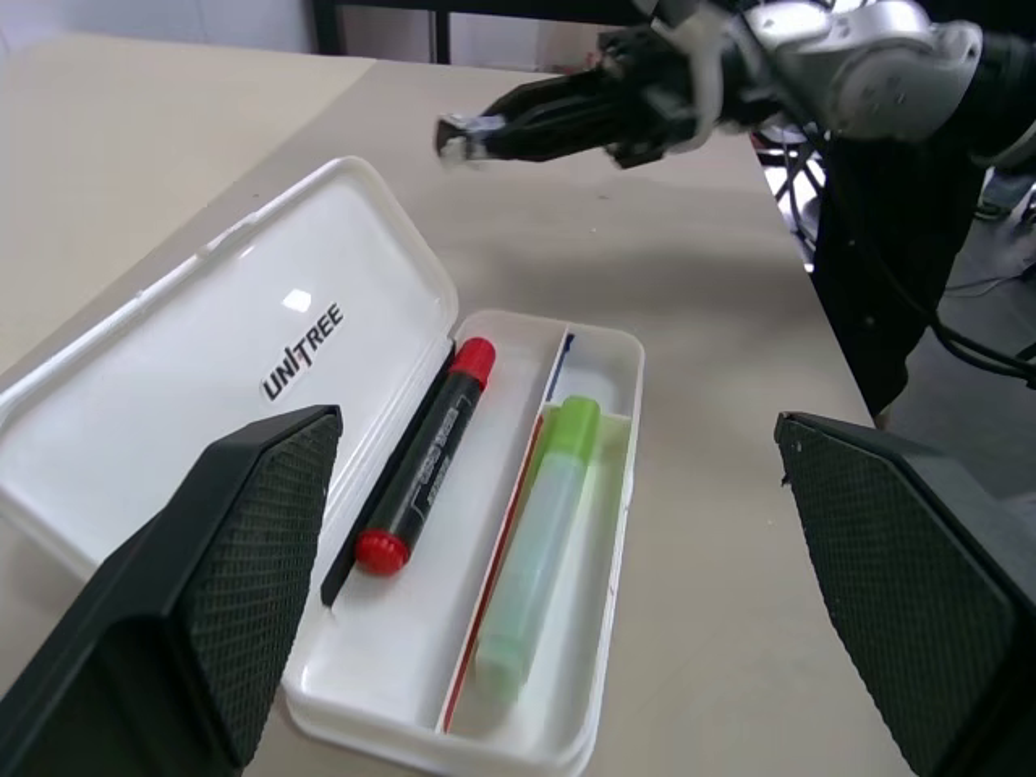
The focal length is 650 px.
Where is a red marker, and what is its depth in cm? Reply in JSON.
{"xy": [386, 543], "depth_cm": 20.4}
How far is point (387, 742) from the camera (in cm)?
16.9
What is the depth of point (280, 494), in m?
0.08
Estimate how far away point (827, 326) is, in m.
0.35
